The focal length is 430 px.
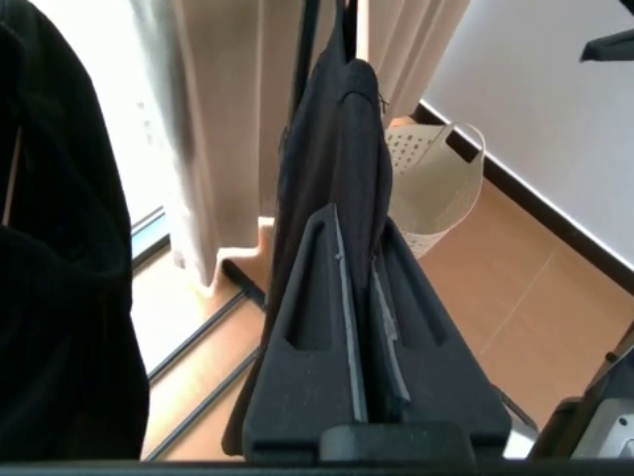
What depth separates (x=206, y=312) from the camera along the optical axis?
1306 millimetres

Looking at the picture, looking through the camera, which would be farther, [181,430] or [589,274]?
[589,274]

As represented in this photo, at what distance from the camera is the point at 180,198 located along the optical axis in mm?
861

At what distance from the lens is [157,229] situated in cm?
135.5

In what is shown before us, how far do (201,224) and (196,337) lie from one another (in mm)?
447

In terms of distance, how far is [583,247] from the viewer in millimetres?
1580

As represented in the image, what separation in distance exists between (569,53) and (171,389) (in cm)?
151.0

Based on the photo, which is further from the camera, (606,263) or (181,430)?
(606,263)

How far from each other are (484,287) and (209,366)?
96.2 centimetres

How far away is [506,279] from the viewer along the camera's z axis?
1.52m

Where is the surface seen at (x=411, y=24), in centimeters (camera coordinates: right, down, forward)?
(22.7, -51.6, 102.3)

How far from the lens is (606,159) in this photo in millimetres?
1339

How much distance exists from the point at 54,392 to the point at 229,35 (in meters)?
0.58

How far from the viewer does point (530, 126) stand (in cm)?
146.5

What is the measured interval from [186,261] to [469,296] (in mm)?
948

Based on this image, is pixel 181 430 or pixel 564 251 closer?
pixel 181 430

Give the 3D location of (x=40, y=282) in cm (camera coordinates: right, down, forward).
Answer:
(-17.3, 2.8, 26.3)

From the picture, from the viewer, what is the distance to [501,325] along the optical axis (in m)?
1.44

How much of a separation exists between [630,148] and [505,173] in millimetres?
433

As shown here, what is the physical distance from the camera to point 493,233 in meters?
1.61

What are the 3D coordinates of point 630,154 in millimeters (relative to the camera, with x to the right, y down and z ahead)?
(955, -256, 1279)
